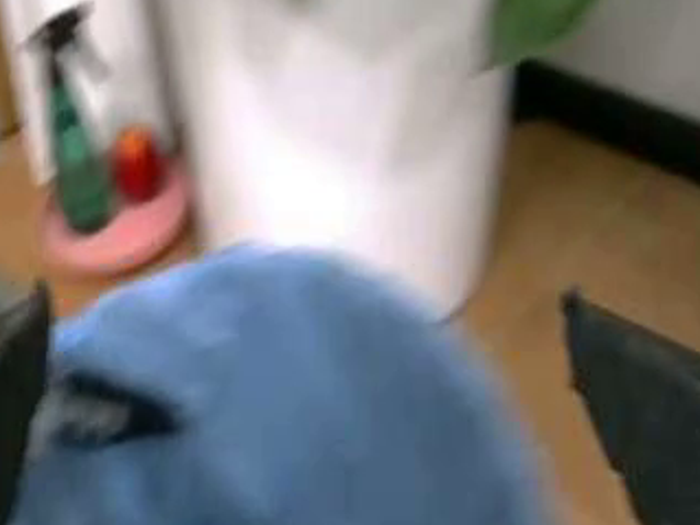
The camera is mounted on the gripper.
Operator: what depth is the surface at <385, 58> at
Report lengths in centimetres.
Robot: 62.6 centimetres
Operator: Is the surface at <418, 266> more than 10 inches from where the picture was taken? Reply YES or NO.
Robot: YES
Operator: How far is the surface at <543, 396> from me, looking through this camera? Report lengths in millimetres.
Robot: 746 millimetres
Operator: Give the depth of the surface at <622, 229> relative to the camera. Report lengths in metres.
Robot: 0.917 metres
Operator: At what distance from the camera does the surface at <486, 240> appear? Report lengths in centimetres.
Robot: 86.5 centimetres
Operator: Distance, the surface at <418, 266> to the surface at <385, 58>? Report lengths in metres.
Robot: 0.197 metres
